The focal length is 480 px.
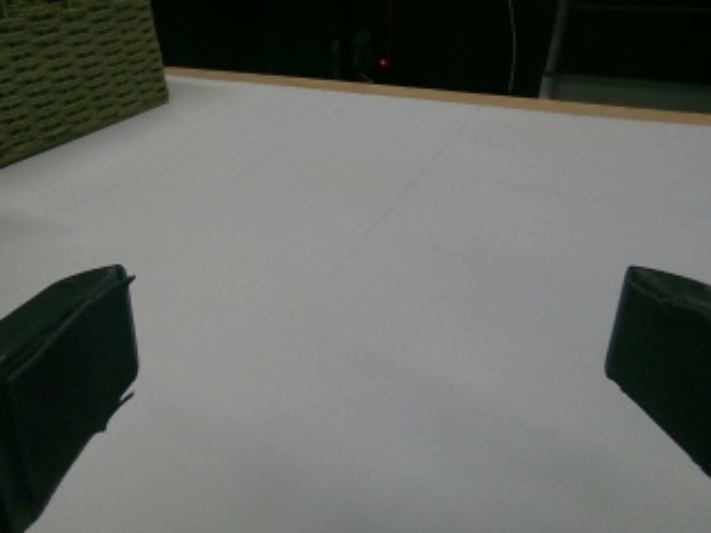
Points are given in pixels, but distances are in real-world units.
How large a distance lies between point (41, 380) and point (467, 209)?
0.261 metres

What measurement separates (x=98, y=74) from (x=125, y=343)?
1.421 ft

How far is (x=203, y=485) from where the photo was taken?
6.12 inches

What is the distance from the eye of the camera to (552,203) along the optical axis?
296 mm

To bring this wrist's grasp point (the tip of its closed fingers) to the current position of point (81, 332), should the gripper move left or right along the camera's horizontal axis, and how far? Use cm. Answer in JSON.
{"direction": "left", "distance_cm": 4.4}

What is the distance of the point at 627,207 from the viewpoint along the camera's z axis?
0.287m

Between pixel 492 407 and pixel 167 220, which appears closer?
pixel 492 407

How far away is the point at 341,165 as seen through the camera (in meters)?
0.351

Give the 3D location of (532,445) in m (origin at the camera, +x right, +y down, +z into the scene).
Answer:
(0.060, 0.061, 0.166)

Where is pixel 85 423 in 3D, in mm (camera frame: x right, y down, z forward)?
(-41, 24, 71)

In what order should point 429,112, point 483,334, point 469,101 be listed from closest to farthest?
point 483,334 < point 429,112 < point 469,101

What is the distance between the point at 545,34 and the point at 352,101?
4.190 ft

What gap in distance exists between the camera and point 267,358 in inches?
7.90

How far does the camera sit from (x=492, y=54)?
1.577 m

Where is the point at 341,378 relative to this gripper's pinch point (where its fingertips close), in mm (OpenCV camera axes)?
(-9, 38, 78)

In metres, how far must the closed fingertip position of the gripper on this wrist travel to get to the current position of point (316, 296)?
0.122

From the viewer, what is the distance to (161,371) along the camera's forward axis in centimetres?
19.5

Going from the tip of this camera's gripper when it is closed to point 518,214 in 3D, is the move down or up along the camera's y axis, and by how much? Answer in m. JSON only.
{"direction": "up", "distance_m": 0.037}

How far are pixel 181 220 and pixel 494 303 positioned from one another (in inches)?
7.50

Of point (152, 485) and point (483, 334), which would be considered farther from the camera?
point (483, 334)

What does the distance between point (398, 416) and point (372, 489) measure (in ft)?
0.097

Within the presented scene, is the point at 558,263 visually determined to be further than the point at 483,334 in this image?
Yes

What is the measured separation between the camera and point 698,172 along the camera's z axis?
321 millimetres

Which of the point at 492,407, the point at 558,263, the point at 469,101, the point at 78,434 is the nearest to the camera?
the point at 78,434

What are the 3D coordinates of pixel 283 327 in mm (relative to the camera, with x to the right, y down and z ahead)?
(-33, 27, 215)

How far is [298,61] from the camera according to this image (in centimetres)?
154.9

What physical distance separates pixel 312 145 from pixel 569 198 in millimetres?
194
